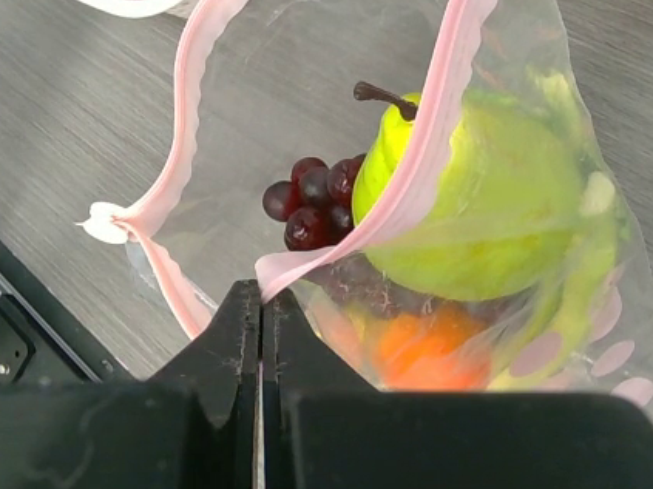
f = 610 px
<question>Compute the depth of point [77, 138] in camera coordinates. Measure in centimetres.</question>
<answer>53.9</answer>
<question>I'd like the distance from the camera to point [186, 354]. Measure in centimetres.</question>
<answer>9.5</answer>
<question>How far away from the viewer does point [155, 101] sit (centimetres)?</question>
<answer>50.9</answer>
<question>Point [646, 192] from point [186, 354], distance (centimetres)?</question>
<answer>36.3</answer>
